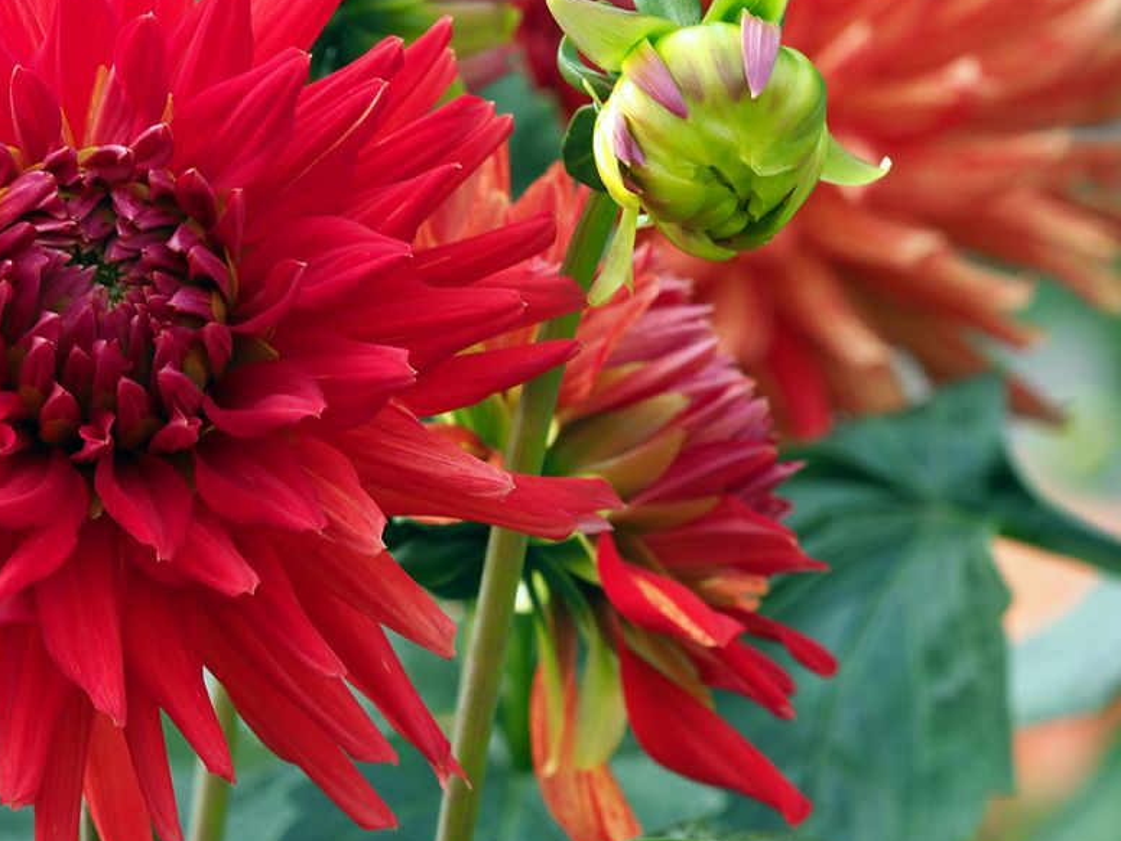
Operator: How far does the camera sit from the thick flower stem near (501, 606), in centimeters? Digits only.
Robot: 38.0
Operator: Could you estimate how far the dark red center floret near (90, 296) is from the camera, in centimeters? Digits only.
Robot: 37.0
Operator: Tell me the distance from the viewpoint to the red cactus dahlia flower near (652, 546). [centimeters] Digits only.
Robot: 40.2
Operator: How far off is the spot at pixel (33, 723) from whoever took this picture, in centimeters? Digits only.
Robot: 35.4
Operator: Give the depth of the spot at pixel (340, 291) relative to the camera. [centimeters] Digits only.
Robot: 35.9
